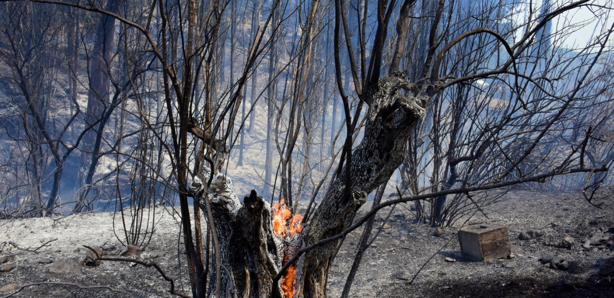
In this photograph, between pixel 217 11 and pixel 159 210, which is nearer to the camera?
pixel 217 11

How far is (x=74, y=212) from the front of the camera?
19.2 ft

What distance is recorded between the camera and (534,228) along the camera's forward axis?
5.26 meters

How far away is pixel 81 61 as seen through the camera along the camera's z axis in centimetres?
1636

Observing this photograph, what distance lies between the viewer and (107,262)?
12.7 feet

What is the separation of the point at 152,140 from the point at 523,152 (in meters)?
6.51

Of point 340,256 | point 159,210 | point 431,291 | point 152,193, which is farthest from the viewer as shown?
point 159,210

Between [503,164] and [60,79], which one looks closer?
[503,164]

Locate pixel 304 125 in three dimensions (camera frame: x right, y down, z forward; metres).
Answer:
(-0.03, -0.21, 3.16)

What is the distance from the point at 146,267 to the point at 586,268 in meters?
4.42

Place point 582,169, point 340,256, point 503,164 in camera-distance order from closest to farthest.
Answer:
point 582,169 < point 340,256 < point 503,164

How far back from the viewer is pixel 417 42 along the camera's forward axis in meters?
5.74

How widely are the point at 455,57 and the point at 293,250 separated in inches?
144

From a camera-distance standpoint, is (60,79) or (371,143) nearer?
(371,143)

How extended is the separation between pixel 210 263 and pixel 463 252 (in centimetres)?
320

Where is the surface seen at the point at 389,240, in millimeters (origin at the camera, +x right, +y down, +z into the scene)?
(1288, 1429, 5430)

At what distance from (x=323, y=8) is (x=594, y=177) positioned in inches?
422

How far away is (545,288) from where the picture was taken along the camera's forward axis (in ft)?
10.1

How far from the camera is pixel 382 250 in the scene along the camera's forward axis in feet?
16.7

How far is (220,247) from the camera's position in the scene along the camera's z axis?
2035 millimetres

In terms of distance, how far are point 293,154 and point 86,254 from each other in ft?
68.9

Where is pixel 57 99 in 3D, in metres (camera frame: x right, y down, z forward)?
(-11.19, -2.22, 15.55)

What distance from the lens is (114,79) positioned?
7370 millimetres
